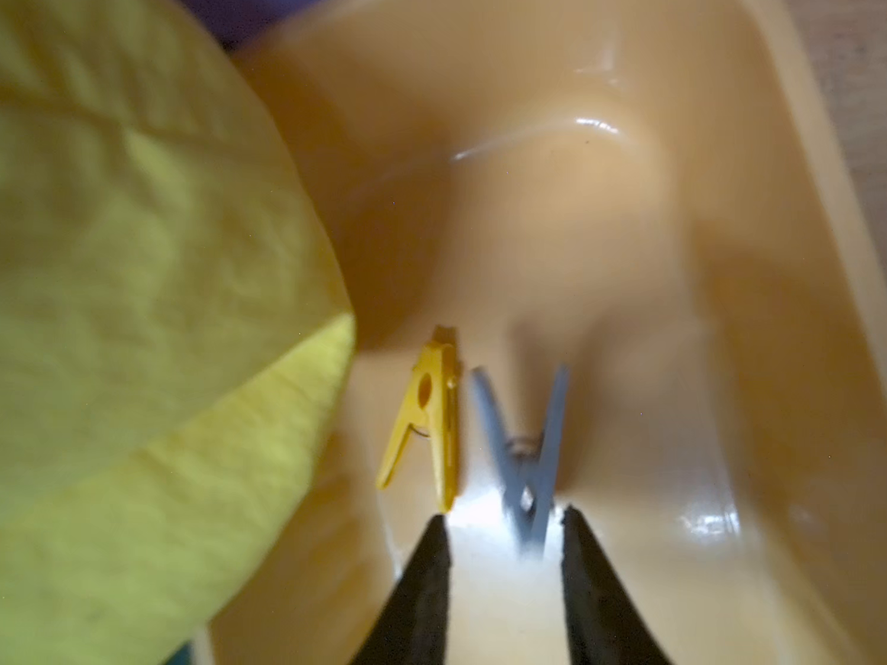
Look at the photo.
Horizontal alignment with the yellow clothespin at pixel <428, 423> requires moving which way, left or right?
left
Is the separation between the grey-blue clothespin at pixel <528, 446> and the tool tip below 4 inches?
yes
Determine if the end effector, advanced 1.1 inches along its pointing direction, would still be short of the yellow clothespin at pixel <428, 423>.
yes
